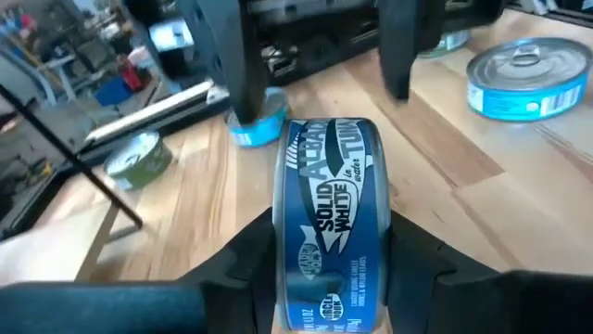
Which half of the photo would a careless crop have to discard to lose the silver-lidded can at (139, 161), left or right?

left

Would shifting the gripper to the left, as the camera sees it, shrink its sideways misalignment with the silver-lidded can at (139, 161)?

yes

